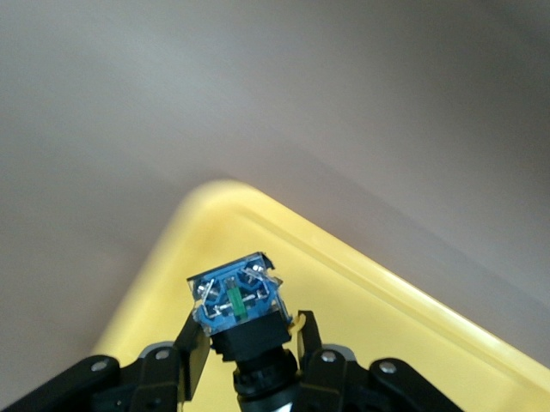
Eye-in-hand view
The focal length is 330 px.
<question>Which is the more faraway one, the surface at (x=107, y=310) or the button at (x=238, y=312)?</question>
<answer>My answer is the surface at (x=107, y=310).</answer>
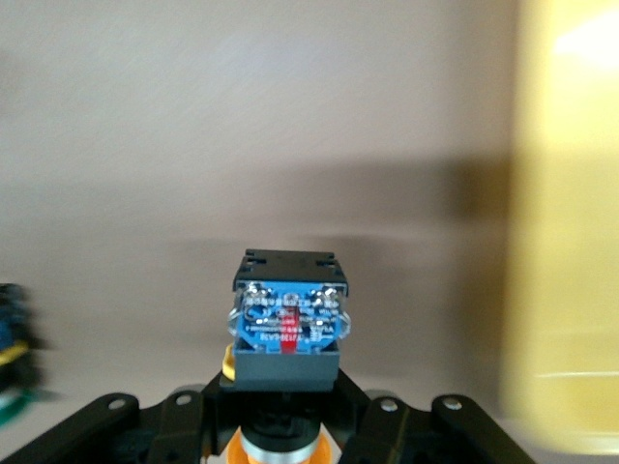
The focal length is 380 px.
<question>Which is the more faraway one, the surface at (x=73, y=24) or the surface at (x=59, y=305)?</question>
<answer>My answer is the surface at (x=59, y=305).</answer>
